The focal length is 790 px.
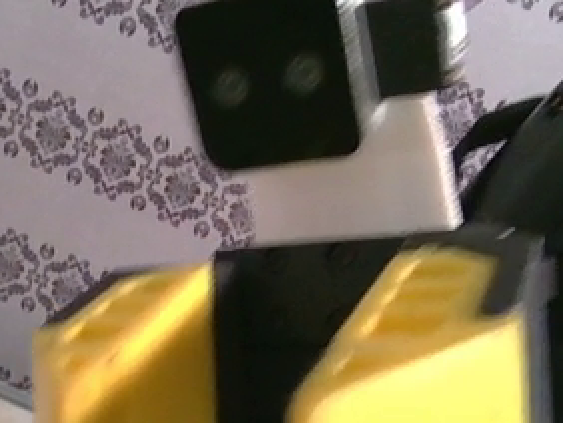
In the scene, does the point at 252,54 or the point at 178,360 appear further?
the point at 252,54

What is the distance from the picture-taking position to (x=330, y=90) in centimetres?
18.3

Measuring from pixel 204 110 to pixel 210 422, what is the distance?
0.075 m

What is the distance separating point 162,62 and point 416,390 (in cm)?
56.2

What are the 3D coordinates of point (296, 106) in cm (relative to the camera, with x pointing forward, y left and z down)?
(18.6, -0.3, -2.4)

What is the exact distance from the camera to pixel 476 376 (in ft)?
0.364

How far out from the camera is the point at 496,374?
0.369 feet

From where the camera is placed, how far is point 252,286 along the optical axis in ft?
0.617

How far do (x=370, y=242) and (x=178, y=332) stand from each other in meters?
0.050

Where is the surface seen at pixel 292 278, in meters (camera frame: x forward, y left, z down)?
(0.185, -0.002, 0.016)

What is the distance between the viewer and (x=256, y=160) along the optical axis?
0.633 ft

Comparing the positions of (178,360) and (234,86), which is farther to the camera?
(234,86)

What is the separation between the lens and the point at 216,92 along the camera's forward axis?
19.0 cm

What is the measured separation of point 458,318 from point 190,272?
0.215 ft

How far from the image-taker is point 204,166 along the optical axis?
66.1cm

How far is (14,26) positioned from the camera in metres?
0.631

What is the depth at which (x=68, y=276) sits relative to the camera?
2.262 ft

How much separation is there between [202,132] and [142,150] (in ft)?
1.558

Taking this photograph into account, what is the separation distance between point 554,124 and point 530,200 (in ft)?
0.081

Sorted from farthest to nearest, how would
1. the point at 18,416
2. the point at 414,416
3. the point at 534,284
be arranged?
the point at 18,416 → the point at 534,284 → the point at 414,416

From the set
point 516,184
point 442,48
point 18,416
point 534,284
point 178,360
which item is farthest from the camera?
point 18,416

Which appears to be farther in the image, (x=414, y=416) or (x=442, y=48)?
(x=442, y=48)

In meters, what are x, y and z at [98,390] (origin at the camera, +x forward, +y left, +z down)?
(0.125, 0.030, 0.029)
